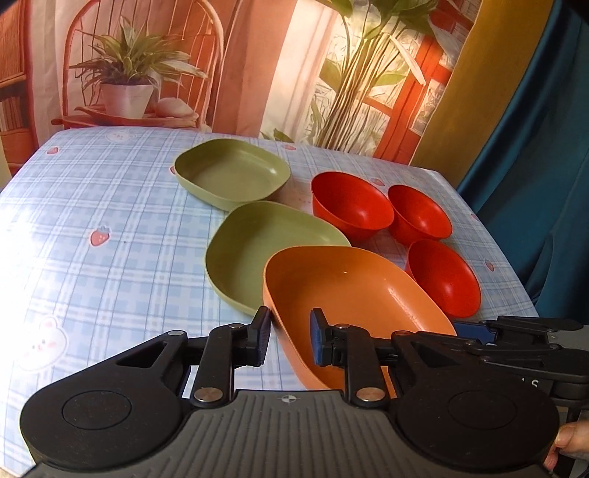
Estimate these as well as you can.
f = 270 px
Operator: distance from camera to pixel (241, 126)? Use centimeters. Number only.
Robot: 56.2
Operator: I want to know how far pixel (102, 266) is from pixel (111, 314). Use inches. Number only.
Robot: 2.2
